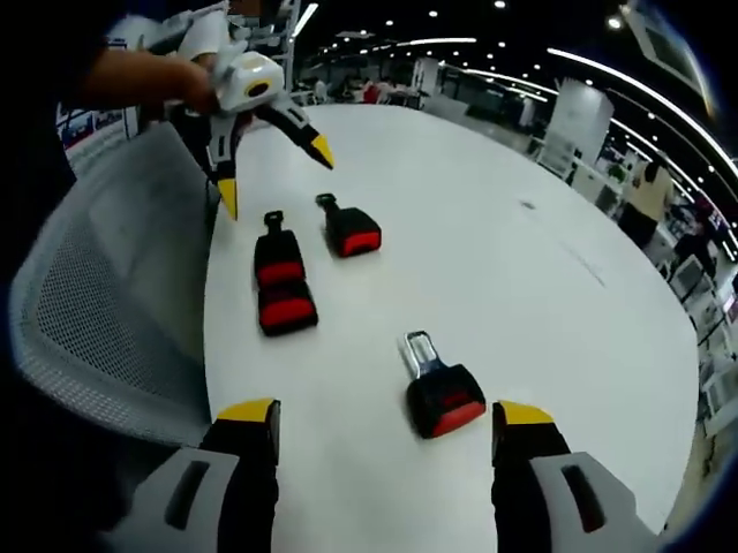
Along the camera's viewing axis, the spot at pixel (x=528, y=130) is 326.7cm out.
The scene depth at the spot at pixel (x=429, y=419) is 15.2cm.
Judging by eye, the spot at pixel (x=329, y=285) is 25.7cm from the camera.
Between the spot at pixel (x=302, y=377) and the spot at pixel (x=528, y=130), the distance is 520.8cm.
The image puts the spot at pixel (x=302, y=377) at a depth of 18.8cm.
Between the spot at pixel (x=251, y=317) and the spot at pixel (x=250, y=189), the distance is 29.7cm.
How much farther the spot at pixel (x=346, y=90) is than the spot at pixel (x=251, y=317) from the camera: 342.1cm.
